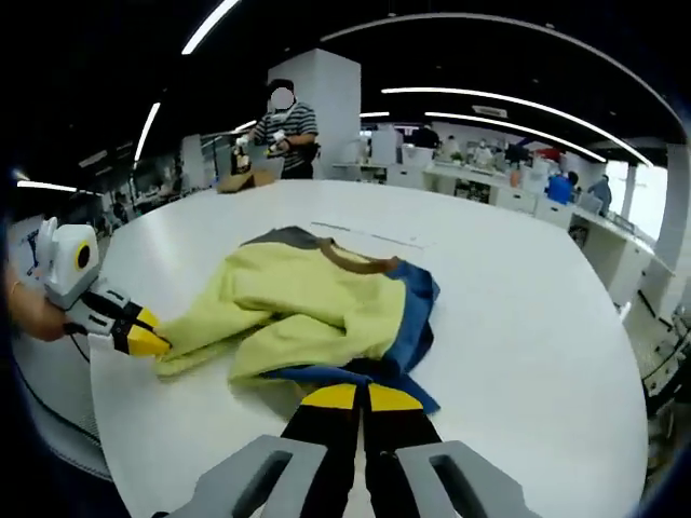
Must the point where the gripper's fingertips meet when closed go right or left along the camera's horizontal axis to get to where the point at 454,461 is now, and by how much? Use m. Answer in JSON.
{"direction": "right", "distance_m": 0.017}

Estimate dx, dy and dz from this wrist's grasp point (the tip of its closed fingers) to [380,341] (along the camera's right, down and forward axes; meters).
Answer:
(0.007, -0.004, 0.052)

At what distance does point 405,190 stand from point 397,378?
929 mm

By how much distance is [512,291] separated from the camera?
29.8 centimetres

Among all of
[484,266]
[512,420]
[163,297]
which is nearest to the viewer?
[512,420]

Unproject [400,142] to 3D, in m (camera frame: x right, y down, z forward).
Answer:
(0.477, -1.516, 2.215)

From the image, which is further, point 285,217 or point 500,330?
point 285,217

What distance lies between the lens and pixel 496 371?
0.605 ft

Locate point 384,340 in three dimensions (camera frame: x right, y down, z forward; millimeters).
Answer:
(22, 51, 181)

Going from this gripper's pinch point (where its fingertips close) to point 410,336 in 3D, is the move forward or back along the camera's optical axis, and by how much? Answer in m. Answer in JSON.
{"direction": "forward", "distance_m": 0.070}

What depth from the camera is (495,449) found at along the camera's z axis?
11.8 centimetres

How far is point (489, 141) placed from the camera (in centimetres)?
449.9

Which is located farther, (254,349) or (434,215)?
(434,215)

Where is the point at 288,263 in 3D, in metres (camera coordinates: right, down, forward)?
(-0.100, -0.021, 0.323)

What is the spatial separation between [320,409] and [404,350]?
11.4cm

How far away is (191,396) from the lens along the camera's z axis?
15.4 centimetres

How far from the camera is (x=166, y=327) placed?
0.17m

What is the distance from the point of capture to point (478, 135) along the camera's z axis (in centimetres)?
459.7

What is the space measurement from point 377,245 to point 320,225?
7.11 inches

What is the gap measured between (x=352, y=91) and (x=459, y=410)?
3857 mm

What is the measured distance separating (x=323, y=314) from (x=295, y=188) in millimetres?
990

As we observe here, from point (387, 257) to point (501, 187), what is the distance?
2.04 metres

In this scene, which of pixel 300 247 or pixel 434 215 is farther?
pixel 434 215

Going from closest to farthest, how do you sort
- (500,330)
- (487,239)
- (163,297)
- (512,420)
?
1. (512,420)
2. (500,330)
3. (163,297)
4. (487,239)

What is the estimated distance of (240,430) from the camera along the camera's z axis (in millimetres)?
137

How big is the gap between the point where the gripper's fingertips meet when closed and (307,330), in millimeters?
96

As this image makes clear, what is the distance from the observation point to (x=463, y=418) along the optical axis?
0.15m
